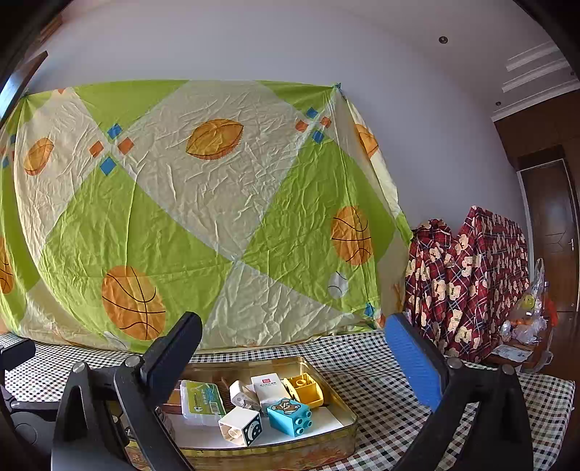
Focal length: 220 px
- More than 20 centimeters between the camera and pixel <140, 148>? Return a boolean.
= True
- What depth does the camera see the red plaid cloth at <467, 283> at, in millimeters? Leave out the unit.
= 558
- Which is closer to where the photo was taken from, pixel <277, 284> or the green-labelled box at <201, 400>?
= green-labelled box at <201, 400>
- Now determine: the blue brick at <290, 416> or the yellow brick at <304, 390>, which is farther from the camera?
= yellow brick
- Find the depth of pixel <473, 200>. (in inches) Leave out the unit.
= 35.4
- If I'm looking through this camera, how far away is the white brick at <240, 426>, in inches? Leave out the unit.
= 6.7
